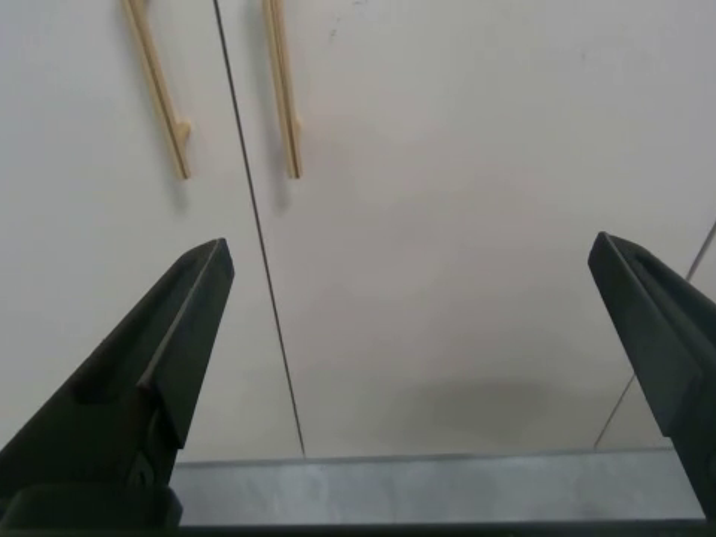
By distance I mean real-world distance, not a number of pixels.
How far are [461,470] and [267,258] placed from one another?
20.48 inches

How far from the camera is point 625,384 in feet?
1.752

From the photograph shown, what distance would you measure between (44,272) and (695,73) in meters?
0.492

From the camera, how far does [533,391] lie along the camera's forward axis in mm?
538

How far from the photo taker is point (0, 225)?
0.364 m

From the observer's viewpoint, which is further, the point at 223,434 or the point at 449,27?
the point at 223,434

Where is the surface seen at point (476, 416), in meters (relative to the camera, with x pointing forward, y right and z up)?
(0.573, 0.142, -0.177)

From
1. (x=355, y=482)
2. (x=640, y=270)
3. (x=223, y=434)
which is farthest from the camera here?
(x=355, y=482)

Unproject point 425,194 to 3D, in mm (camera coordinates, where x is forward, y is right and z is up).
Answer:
(353, 49, 54)

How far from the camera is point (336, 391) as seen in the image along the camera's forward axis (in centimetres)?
52.7

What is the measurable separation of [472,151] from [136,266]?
0.898 feet

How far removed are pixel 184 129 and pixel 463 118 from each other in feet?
0.585

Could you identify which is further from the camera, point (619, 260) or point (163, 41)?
point (163, 41)

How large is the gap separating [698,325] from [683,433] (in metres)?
0.021

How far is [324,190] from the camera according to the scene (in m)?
0.348

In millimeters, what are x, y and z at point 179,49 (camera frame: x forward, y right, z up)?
(283, -102, 126)

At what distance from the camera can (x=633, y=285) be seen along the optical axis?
0.347 feet

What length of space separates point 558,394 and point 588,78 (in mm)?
370

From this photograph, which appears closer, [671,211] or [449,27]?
[449,27]

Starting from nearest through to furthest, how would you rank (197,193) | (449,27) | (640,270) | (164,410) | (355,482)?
(164,410)
(640,270)
(449,27)
(197,193)
(355,482)

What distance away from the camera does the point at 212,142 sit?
322mm

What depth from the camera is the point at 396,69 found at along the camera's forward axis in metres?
0.291

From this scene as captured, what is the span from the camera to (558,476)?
0.721 meters
